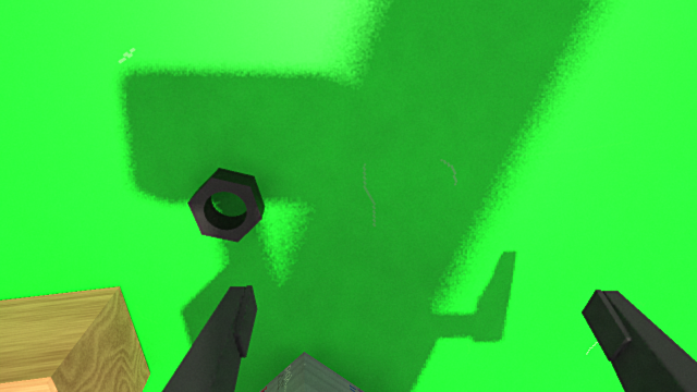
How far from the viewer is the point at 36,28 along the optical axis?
10.1cm

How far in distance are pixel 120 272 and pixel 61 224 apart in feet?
0.077

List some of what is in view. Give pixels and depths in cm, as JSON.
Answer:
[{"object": "cube", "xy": [70, 344], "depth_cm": 10.6}, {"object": "nut", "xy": [219, 220], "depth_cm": 12.2}]

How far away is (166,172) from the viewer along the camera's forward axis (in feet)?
0.391

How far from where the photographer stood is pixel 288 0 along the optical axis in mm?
105

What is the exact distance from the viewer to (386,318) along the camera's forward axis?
0.150m

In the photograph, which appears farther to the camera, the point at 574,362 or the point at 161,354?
the point at 574,362

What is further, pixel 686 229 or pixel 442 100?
pixel 686 229

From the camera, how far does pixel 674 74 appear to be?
0.125 metres

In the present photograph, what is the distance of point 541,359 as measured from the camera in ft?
0.549

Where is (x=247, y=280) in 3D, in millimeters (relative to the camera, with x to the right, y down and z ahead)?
(-36, 30, 137)

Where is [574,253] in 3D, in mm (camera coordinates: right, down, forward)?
(87, 22, 148)

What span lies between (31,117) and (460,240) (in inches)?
5.54

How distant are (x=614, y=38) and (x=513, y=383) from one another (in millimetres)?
143

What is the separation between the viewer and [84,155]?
0.376 ft

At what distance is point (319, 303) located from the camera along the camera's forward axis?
0.144 m

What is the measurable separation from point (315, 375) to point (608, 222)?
4.92 inches
